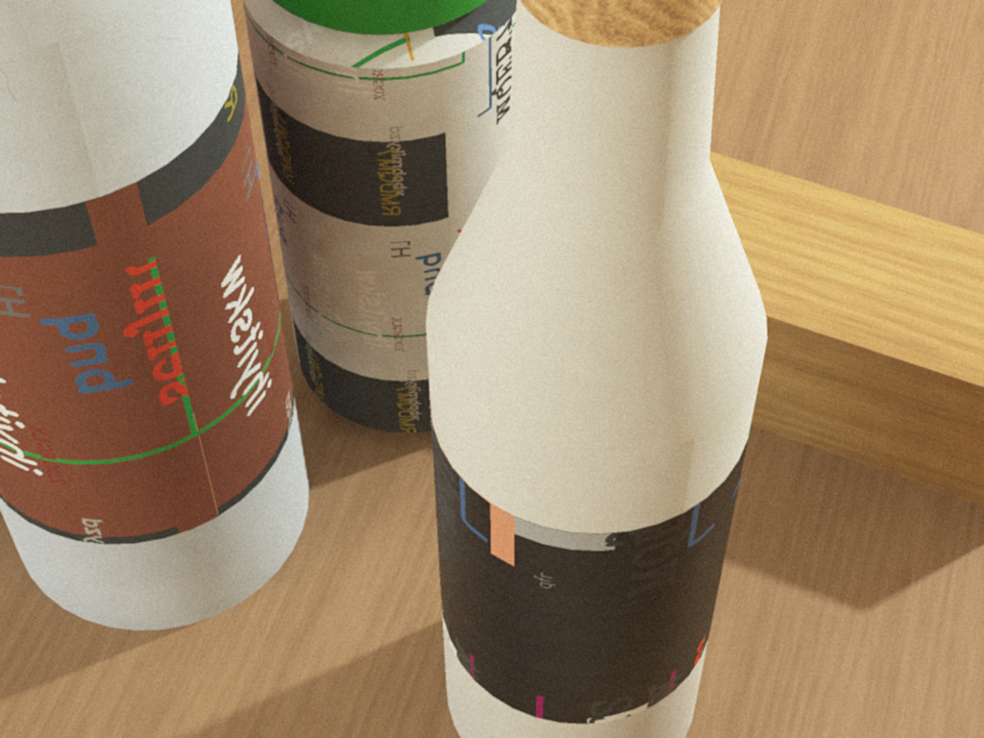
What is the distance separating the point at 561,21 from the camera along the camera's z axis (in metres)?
0.229

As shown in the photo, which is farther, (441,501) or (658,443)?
(441,501)

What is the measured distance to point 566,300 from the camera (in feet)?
0.869

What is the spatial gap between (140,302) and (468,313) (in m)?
0.078

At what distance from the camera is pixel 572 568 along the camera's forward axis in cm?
30.8

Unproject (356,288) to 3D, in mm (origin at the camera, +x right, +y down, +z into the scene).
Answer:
(-32, -19, 402)

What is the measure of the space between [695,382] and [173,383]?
4.78 inches

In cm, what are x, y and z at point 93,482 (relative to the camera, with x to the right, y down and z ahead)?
(-8.6, 2.5, 36.5)

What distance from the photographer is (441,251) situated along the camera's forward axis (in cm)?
39.2

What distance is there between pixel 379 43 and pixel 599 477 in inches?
4.38

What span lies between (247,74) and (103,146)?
0.830 feet

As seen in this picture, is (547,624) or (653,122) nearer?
(653,122)

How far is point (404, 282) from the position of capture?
398 millimetres

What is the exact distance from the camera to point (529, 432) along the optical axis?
28.0cm

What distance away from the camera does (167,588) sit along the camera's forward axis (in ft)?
1.322

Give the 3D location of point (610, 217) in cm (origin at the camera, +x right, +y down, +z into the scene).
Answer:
(1.8, -2.3, 25.5)

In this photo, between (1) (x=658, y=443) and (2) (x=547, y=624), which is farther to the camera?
(2) (x=547, y=624)

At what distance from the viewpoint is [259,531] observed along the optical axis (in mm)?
408

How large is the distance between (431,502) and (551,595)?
12.6 cm

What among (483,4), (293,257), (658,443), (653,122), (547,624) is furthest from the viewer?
(293,257)

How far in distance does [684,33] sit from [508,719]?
0.183m

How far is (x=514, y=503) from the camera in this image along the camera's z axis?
0.975ft

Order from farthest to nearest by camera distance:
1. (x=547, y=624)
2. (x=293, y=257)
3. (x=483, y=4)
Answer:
(x=293, y=257) → (x=483, y=4) → (x=547, y=624)
